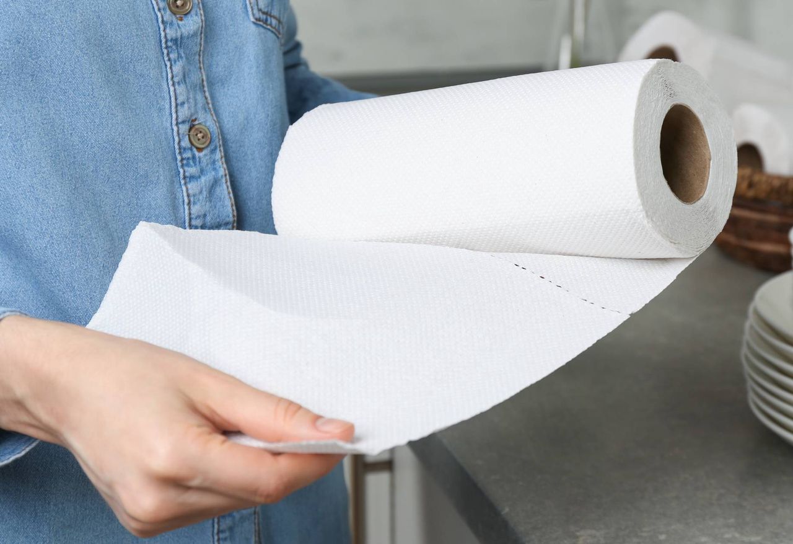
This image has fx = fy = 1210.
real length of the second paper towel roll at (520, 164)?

~0.210 m.

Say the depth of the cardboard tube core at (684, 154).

~0.573 m.

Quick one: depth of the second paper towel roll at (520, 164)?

~0.544 m.

